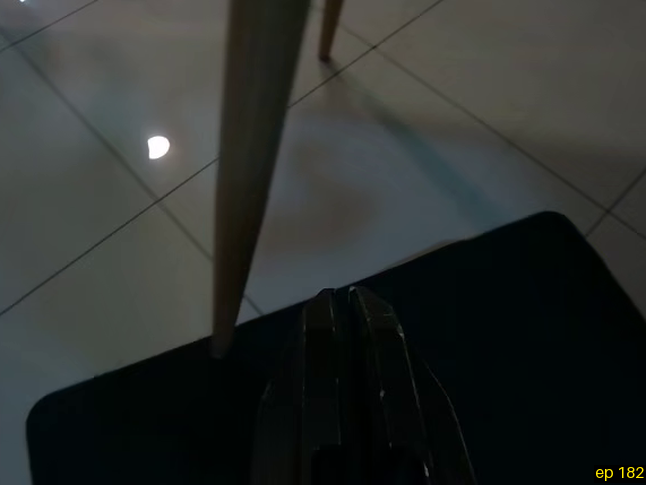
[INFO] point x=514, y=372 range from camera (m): 0.66
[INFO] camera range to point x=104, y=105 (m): 0.85
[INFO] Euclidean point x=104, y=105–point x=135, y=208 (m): 0.24
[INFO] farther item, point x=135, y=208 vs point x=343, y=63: point x=343, y=63
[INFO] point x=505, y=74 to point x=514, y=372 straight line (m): 0.59
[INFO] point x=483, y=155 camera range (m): 0.85
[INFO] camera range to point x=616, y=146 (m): 0.86
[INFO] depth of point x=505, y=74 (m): 0.91
